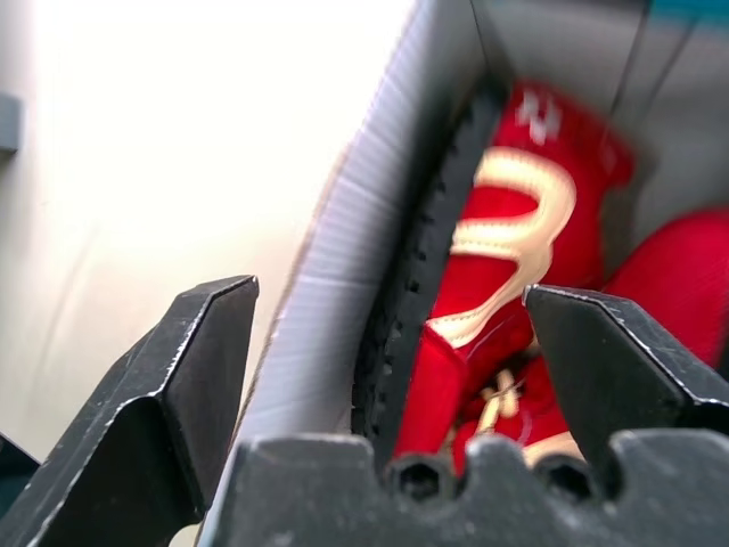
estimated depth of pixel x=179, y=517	2.6 inches.
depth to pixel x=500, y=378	6.8 inches.
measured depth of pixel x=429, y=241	6.0 inches.
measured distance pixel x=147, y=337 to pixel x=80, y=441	0.7 inches.
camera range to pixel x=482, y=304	6.4 inches.
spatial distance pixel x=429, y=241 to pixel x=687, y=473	4.3 inches.
